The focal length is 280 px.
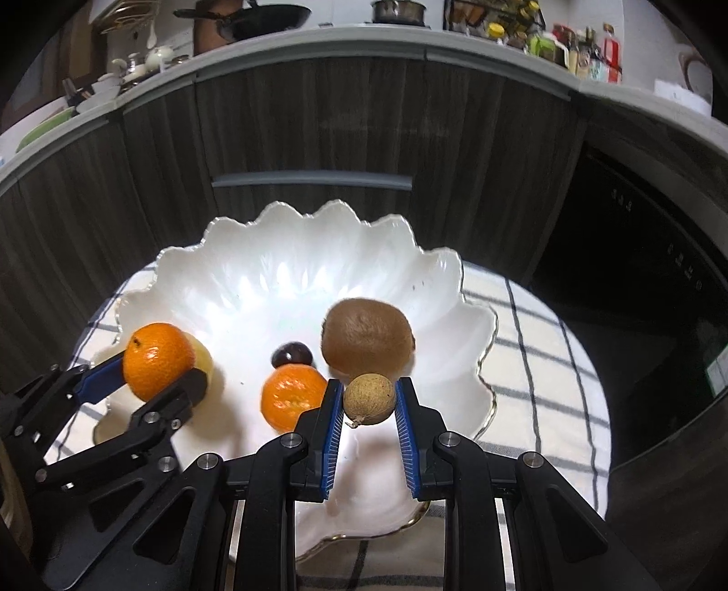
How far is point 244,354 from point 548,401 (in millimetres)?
261

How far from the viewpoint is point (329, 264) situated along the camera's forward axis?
26.7 cm

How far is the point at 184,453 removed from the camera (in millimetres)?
148

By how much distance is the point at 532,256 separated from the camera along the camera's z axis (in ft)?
2.396

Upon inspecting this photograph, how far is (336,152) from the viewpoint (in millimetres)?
611

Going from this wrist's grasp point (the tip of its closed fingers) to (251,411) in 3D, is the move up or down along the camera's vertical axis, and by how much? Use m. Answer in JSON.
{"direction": "down", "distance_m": 0.034}

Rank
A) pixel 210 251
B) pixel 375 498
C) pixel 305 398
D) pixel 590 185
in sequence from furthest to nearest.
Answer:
pixel 590 185, pixel 210 251, pixel 305 398, pixel 375 498

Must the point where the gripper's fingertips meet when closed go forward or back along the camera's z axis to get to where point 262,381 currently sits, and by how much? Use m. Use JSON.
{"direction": "forward", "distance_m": 0.071}

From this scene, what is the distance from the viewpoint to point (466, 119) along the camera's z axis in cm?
49.8

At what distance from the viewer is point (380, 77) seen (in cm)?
45.5

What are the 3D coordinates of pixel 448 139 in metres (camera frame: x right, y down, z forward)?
(0.189, -0.408, 0.546)

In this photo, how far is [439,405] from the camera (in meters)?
0.162

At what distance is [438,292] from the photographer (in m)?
0.212

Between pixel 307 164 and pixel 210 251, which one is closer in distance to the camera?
pixel 210 251

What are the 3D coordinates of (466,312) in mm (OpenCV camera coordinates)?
(67, -1, 182)

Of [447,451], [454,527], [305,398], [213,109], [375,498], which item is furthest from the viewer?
[213,109]

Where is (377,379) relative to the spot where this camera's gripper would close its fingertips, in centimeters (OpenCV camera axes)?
(0.3, -1.0, -1.6)

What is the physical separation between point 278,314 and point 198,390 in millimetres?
130

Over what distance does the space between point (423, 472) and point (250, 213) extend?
0.861 m

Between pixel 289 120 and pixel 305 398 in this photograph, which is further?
pixel 289 120

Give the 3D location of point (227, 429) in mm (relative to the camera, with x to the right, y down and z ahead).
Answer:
(-101, 83, 171)

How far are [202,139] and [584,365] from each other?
95.5 cm

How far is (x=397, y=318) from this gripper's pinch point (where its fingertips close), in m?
0.066

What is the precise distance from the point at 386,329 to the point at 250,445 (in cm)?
12.2

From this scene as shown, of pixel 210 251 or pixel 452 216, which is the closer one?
pixel 210 251

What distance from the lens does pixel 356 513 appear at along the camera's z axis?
0.116 m

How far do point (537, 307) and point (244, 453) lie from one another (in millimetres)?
312
